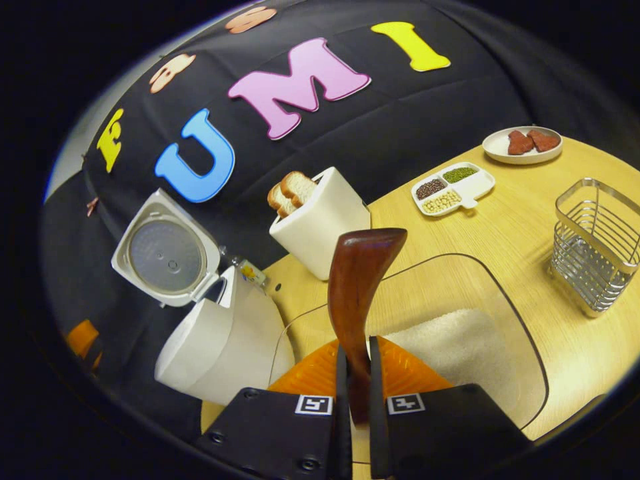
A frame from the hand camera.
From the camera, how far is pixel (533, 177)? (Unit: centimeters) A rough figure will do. ~21 centimeters
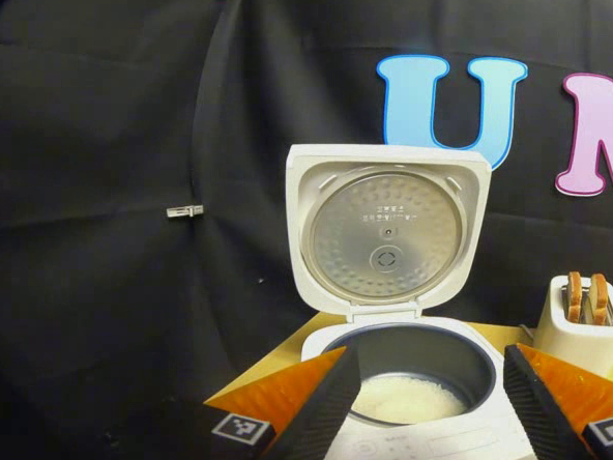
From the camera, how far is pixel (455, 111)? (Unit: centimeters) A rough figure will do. ~58 centimeters
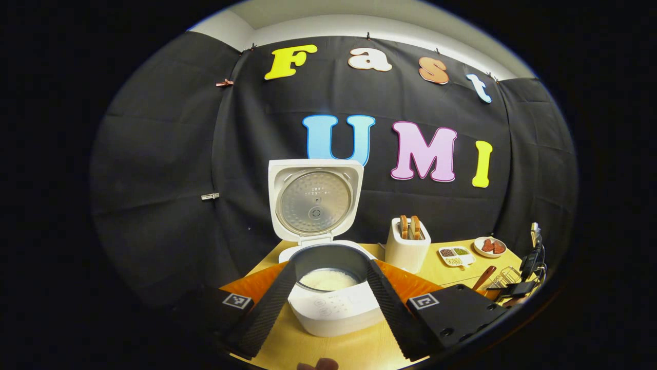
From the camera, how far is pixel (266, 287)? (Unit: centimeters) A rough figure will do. ~9 centimeters
